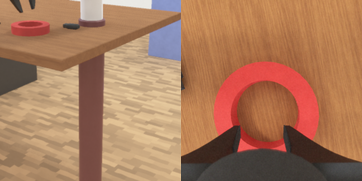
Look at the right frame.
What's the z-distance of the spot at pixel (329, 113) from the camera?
20.3 cm.

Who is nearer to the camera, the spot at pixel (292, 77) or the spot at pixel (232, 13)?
The spot at pixel (292, 77).

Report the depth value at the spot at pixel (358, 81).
19.9 cm.

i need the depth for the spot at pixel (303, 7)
20.2 cm.

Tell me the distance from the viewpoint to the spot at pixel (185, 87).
21.7 cm.

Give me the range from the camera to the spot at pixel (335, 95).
20.1 cm.

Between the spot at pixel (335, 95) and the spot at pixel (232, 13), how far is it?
15.8 cm.

